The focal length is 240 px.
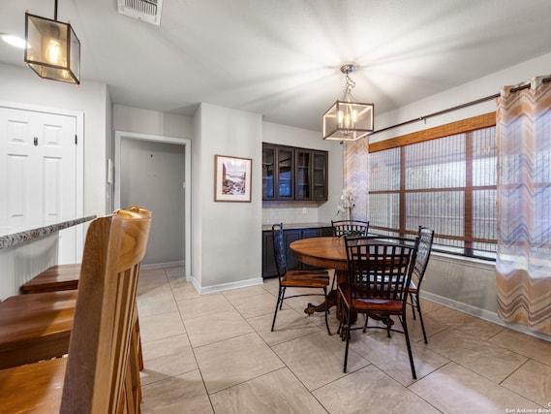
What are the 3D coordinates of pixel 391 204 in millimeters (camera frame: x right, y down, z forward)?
(1745, -42, 3565)

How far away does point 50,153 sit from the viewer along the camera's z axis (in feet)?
8.47

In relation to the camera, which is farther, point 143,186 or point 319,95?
point 143,186

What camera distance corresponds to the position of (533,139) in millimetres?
2150

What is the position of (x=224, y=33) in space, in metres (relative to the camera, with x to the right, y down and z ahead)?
(-0.41, -1.40, 1.95)

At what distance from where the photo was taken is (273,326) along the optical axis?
2307mm

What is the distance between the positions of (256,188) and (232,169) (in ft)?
1.53

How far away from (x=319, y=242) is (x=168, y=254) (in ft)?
10.9

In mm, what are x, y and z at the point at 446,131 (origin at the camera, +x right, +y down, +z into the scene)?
(2102, -923, 2904)

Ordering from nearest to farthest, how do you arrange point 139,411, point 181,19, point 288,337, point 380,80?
point 139,411 < point 181,19 < point 288,337 < point 380,80

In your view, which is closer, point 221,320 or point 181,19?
point 181,19

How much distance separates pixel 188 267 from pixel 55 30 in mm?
3146

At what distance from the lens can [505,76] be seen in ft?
7.96

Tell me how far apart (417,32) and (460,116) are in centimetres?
141

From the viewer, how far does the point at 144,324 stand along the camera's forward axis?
8.11ft

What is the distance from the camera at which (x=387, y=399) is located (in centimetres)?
149

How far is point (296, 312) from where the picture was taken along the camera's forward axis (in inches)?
106

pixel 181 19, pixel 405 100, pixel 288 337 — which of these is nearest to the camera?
pixel 181 19

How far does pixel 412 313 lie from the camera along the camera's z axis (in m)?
2.63

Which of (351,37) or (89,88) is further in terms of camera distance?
(89,88)

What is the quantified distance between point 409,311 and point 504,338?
0.79m

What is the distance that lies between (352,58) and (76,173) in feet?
10.3

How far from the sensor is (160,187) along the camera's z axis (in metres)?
4.63
